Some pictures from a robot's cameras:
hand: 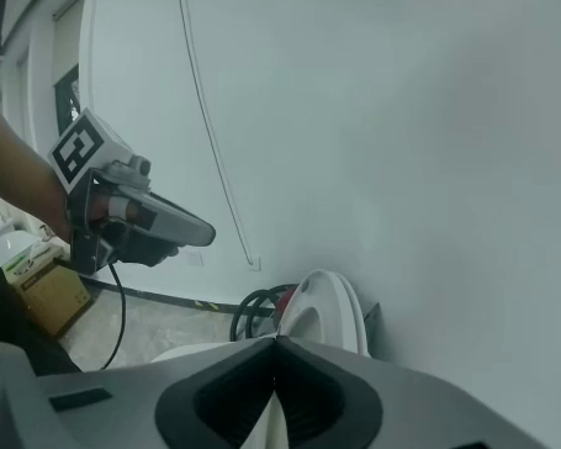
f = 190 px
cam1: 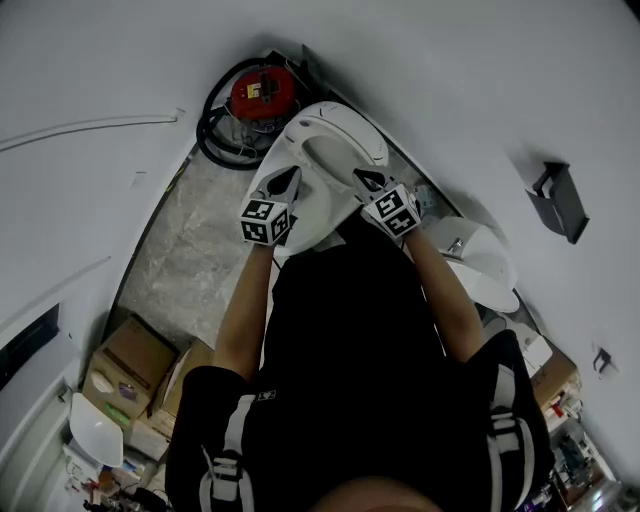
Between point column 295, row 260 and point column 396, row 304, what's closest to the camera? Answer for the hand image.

point column 396, row 304

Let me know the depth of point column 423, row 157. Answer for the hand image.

447 mm

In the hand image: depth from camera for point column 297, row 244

881 mm

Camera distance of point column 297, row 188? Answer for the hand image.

780 mm

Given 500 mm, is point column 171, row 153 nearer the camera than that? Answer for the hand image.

no

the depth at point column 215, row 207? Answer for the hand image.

845 mm

